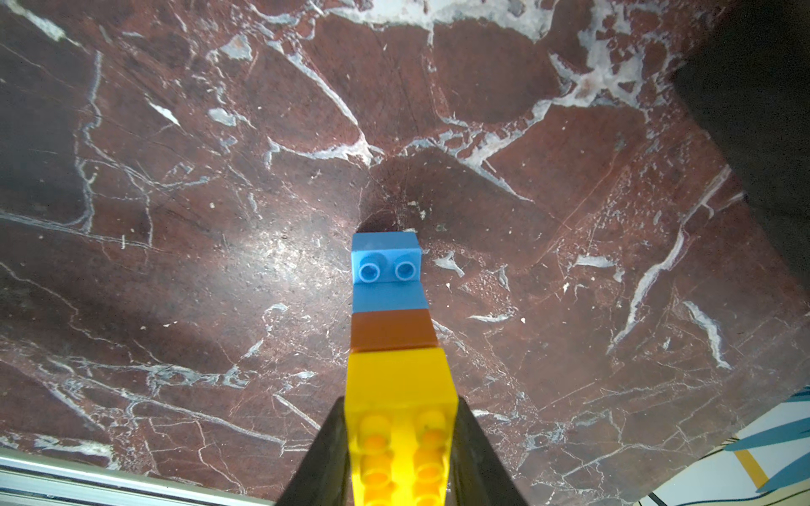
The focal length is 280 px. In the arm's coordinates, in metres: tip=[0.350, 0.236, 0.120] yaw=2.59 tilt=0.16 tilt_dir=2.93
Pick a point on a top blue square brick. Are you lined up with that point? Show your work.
Top blue square brick: pixel (386, 254)
Spot straight below the gripper: (400, 410)
Gap right in the image ≈ 0.001 m
Gap up in the image ≈ 0.032 m
Image right, in the arm's axes = (cos(yaw), sin(yaw)) = (cos(2.59), sin(2.59)) = (-0.852, 0.524)
Image up, in the arm's axes = (-sin(yaw), cos(yaw)) = (-0.524, -0.852)
Move = gap right × image right + gap up × image up = 0.001 × (-0.852, 0.524) + 0.032 × (-0.524, -0.852) = (-0.018, -0.027) m
Target = tip + move = (0.350, 0.236) + (-0.018, -0.027) = (0.332, 0.209) m
Distance to move = √((-0.018)² + (-0.027)²) = 0.032 m
Lined up (within 0.02 m)? 0.032 ≥ 0.02, so no
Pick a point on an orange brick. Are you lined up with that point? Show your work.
Orange brick: pixel (400, 329)
Spot straight below the gripper: (400, 410)
Gap right in the image ≈ 0.002 m
Gap up in the image ≈ 0.019 m
Image right, in the arm's axes = (cos(yaw), sin(yaw)) = (cos(2.59), sin(2.59)) = (-0.852, 0.524)
Image up, in the arm's axes = (-sin(yaw), cos(yaw)) = (-0.524, -0.852)
Move = gap right × image right + gap up × image up = 0.002 × (-0.852, 0.524) + 0.019 × (-0.524, -0.852) = (-0.012, -0.015) m
Target = tip + move = (0.350, 0.236) + (-0.012, -0.015) = (0.338, 0.221) m
Distance to move = √((-0.012)² + (-0.015)²) = 0.019 m
Lined up (within 0.02 m)? 0.019 < 0.02, so yes
